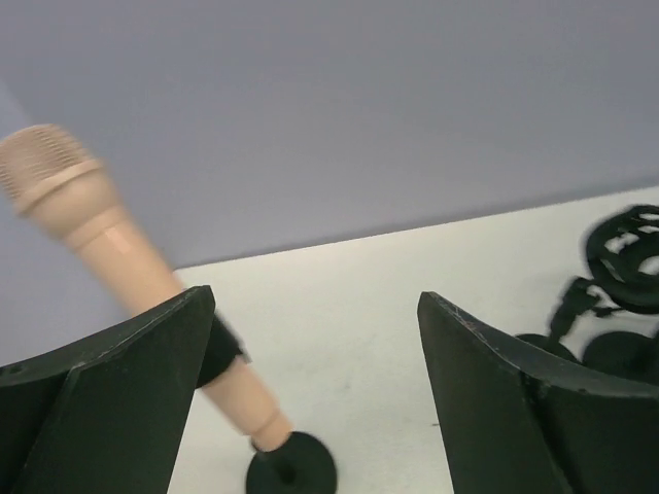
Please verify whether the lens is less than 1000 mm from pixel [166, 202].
yes
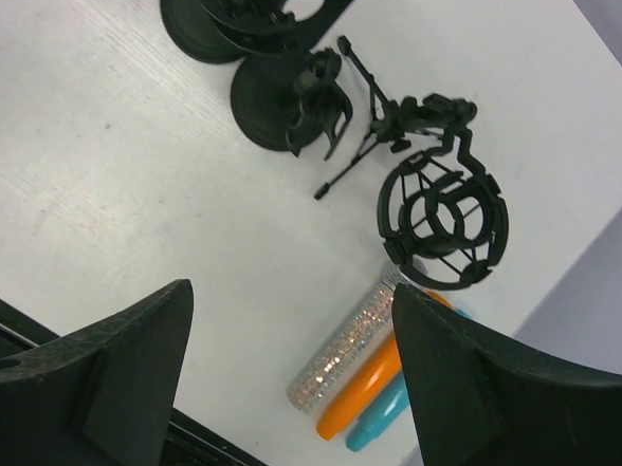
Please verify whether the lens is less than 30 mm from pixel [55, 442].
no
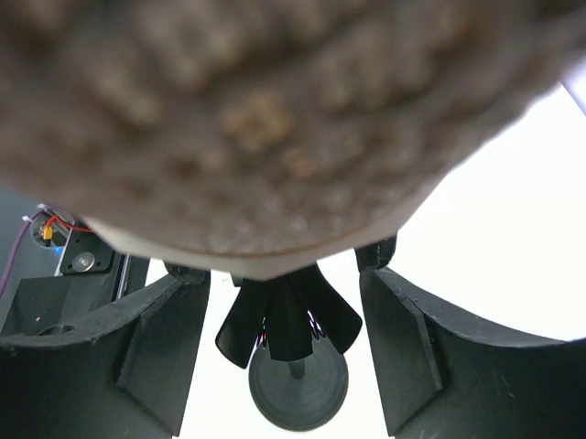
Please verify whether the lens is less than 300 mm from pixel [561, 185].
no
